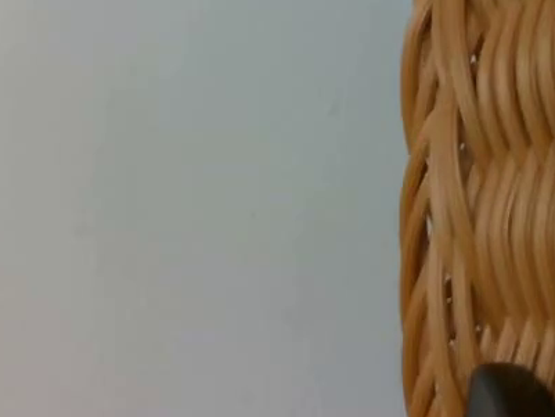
Q: Depth of the spot at (18, 128) from the viewer?
A: 28.2 cm from the camera.
Q: Can you tell how far the spot at (68, 381) is from the camera?
A: Roughly 28.1 cm from the viewpoint.
Q: Estimate the camera's range to the spot at (36, 225).
A: I'd estimate 28.1 cm.
Q: What's the z-distance of the spot at (4, 359) from the camera?
A: Close to 27.1 cm.
Q: If you measured straight from the spot at (92, 345) to the spot at (36, 225) with a ruler, what would you get?
A: Around 4.4 cm, point to point.
Q: What distance separates the spot at (3, 79) from the camera?
A: Somewhere near 28.1 cm.
